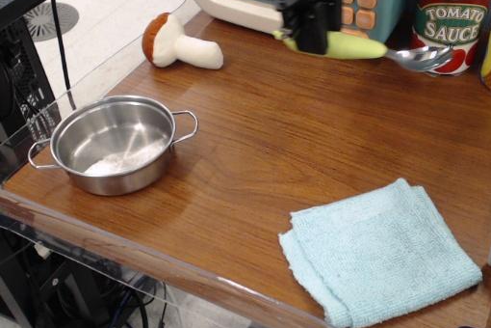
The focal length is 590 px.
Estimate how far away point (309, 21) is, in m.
0.45
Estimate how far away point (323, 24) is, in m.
0.46
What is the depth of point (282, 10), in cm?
42.2
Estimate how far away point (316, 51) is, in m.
0.48
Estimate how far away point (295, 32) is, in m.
0.44
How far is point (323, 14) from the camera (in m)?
0.46
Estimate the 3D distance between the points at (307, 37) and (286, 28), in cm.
4.4
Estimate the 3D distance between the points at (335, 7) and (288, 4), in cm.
7.4
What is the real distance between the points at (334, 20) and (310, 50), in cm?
3.5
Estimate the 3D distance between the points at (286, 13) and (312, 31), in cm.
4.6
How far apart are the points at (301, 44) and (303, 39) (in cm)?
0.6
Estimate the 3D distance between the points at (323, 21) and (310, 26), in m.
0.01
